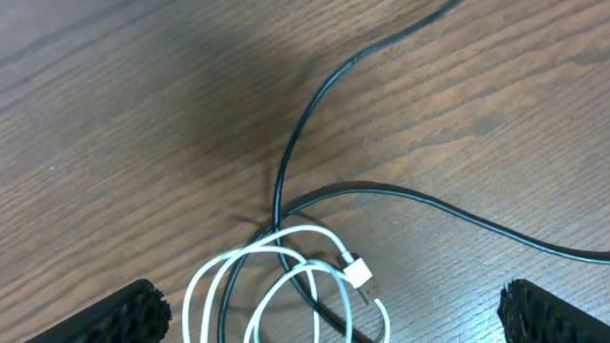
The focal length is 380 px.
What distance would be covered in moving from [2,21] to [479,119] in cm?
34.7

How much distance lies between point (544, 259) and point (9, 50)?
39.4cm

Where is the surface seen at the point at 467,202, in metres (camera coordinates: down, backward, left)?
(0.020, -0.228, -0.102)

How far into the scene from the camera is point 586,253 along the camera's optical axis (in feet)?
0.704

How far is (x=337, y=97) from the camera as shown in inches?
9.71

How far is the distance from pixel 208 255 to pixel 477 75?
0.211 metres

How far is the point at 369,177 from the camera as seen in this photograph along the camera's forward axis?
0.238 metres

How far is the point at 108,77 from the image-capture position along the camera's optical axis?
0.272 meters

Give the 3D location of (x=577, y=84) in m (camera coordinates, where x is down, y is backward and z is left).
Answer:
(-0.055, -0.224, -0.173)

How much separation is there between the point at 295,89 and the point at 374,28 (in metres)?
0.067

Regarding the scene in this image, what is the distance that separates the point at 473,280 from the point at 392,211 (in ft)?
0.211

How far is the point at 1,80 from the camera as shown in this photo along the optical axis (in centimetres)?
28.5

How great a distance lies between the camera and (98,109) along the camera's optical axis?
10.67 inches

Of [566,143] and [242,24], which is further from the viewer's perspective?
[242,24]

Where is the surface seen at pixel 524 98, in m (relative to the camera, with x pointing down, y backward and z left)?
(-0.046, -0.228, -0.140)

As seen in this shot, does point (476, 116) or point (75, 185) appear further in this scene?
point (75, 185)

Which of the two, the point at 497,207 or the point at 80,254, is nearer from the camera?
the point at 497,207

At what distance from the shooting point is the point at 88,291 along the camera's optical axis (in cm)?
25.9

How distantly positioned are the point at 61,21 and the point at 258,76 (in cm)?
15.5

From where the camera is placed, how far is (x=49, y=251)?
26.6 cm

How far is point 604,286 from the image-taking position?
21.1 cm
